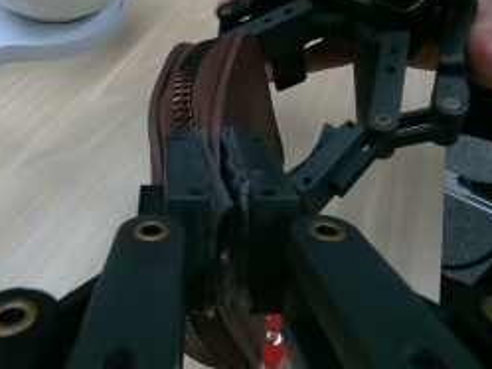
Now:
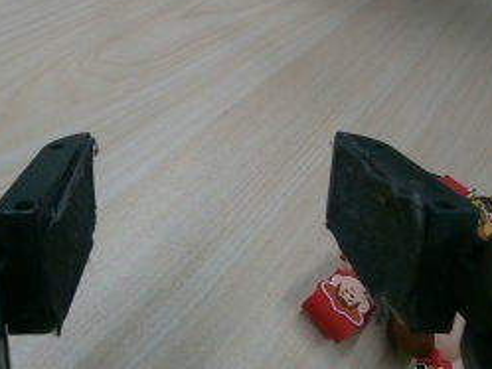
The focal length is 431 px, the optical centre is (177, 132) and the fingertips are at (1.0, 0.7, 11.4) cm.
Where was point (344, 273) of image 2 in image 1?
out of view
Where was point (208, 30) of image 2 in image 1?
[50, 178]
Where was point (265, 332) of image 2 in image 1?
out of view
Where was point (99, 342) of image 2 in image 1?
out of view
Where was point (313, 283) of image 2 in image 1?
out of view
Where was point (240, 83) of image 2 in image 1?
[84, 246]
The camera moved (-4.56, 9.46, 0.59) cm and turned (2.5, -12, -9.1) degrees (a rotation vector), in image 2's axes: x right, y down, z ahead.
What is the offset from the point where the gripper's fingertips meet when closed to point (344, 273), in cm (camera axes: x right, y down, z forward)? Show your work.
In image 1: out of view, so can't triangulate
Estimated depth ≈ 15.2 cm
Right of the camera = (x − centre x) × depth / focal length = (344 − 177) × 15.2 / 431 = 5.9 cm
Down from the camera = (y − centre y) × depth / focal length = (273 − 132) × 15.2 / 431 = 5.0 cm
Offset = (right, down, depth) − fingertips = (5.9, 5.0, 15.2) − (1.0, 0.7, 11.4) = (4.9, 4.3, 3.8) cm
Between the fingers? no
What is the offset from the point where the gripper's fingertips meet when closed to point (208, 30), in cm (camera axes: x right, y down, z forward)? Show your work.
In image 1: (50, 178)
Lens distortion: small
Corrected for the turn = (50, 178) rotated by (-2.5, 12, 9.1) degrees = (136, 182)
Disparity in y = 182 − 30 = 152 px
Pixels from centre = 182 − 132 = 50 px
Depth = (focal length × move down − pixels from centre × move ahead) / disparity = (431 × 9.46 − 50 × 0.59) / 152 = (4077.26 − 29.5) / 152 = 4047.76 / 152 = 26.6 cm
Right of the camera = (x − centre x) × depth / focal length = (208 − 177) × 26.6 / 431 = 1.9 cm
Down from the camera = (y − centre y) × depth / focal length = (30 − 132) × 26.6 / 431 = -6.3 cm
Offset = (right, down, depth) − fingertips = (1.9, -6.3, 26.6) − (1.0, 0.7, 11.4) = (0.9, -7.0, 15.2) cm
Between the fingers? no
